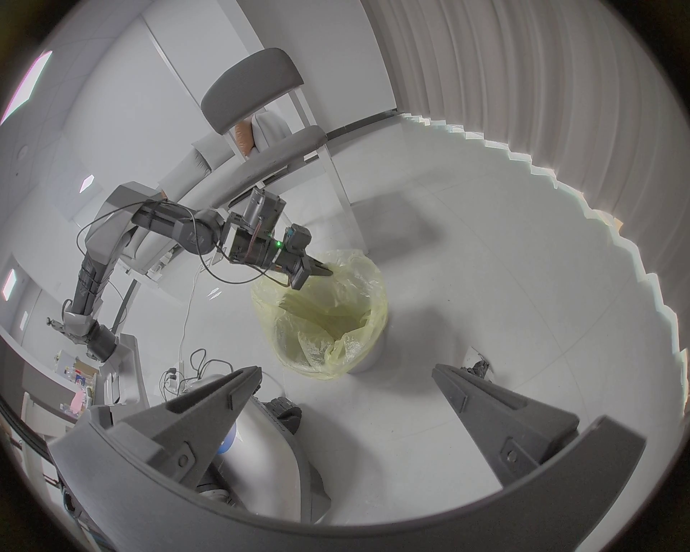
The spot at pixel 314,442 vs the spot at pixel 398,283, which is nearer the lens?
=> spot at pixel 314,442
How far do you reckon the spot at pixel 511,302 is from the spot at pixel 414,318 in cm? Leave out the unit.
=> 29.4
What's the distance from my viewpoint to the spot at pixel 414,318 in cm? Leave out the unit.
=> 51.0
